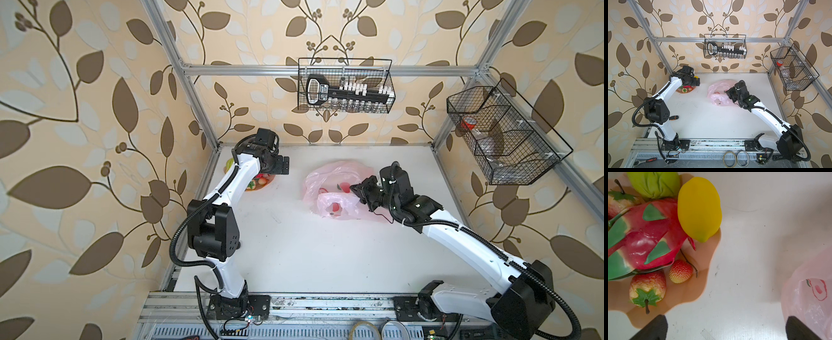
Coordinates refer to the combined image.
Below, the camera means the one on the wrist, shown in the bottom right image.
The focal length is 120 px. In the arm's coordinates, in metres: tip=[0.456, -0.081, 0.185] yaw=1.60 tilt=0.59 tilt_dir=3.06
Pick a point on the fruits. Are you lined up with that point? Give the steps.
Fruits: pixel (642, 238)
Going straight down, the gripper lands at: (719, 289)
Error right in the image ≈ -0.104 m
Error up in the image ≈ 0.076 m
Image right, in the arm's axes = (cos(yaw), sin(yaw)) = (cos(1.60), sin(1.60)) = (-0.029, 1.000)
Image up, in the arm's axes = (-sin(yaw), cos(yaw)) = (-1.000, -0.029)
Move = error right × image right + error up × image up = -0.104 × (-0.029, 1.000) + 0.076 × (-1.000, -0.029) = (-0.073, -0.106) m
Target = tip + move = (0.456, -0.081) + (-0.073, -0.106) = (0.383, -0.187) m
Length of the move = √((-0.073)² + (-0.106)²) = 0.129 m
Lined up (within 0.02 m)? 0.129 ≥ 0.02, so no
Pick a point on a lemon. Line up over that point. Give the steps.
Lemon: pixel (699, 208)
Going straight down, the gripper lands at: (719, 289)
Error right in the image ≈ -0.030 m
Error up in the image ≈ 0.110 m
Image right, in the arm's axes = (cos(yaw), sin(yaw)) = (cos(1.60), sin(1.60)) = (-0.029, 1.000)
Image up, in the arm's axes = (-sin(yaw), cos(yaw)) = (-1.000, -0.029)
Move = error right × image right + error up × image up = -0.030 × (-0.029, 1.000) + 0.110 × (-1.000, -0.029) = (-0.109, -0.033) m
Target = tip + move = (0.456, -0.081) + (-0.109, -0.033) = (0.347, -0.114) m
Length of the move = √((-0.109)² + (-0.033)²) = 0.114 m
Lined up to begin with (within 0.02 m)? 0.114 ≥ 0.02, so no
